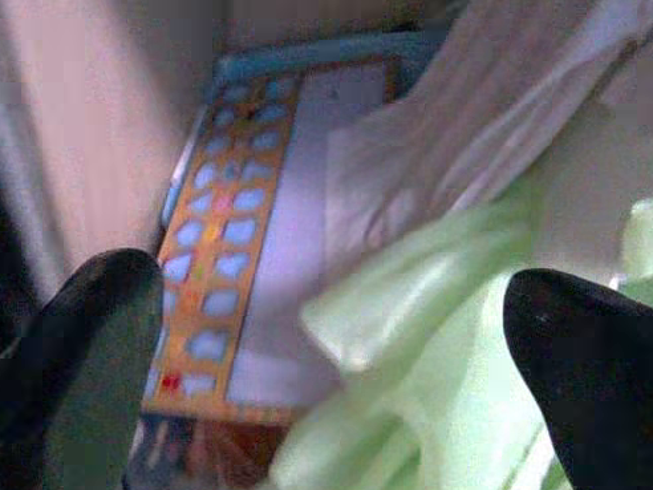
closer: the flat patterned orange-and-blue board seen at <239, 239> or point <649, 452> = point <649, 452>
range to point <250, 197> (centimetres) = 45.8
point <74, 326> range from camera (centimetres) = 6.9
point <240, 166> z-depth (centimetres) = 47.7
closest to lens, point <639, 17> or point <80, 49> = point <639, 17>
point <649, 452> distance from the flat patterned orange-and-blue board seen at <239, 239> (centimetres) = 38.9
